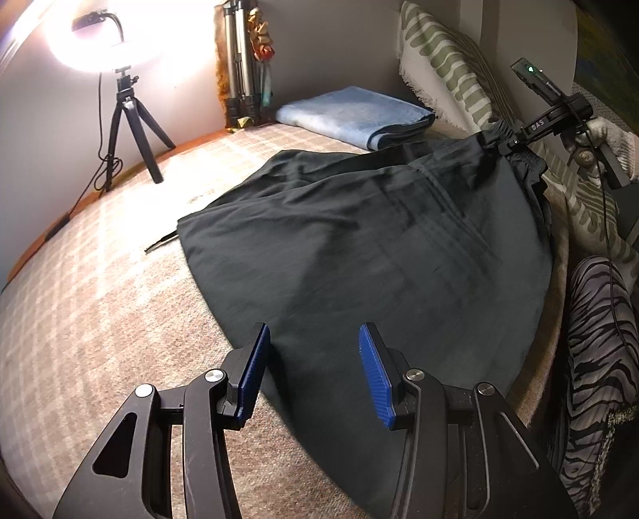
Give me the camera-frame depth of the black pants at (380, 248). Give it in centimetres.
~18.7 centimetres
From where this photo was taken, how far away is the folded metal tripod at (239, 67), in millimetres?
~333 millimetres
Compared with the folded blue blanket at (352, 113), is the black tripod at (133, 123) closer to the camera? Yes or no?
yes
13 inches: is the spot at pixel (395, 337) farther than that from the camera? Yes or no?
no
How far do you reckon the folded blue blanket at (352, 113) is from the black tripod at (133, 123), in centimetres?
~38.6 centimetres
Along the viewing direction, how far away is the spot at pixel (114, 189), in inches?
~11.7 inches
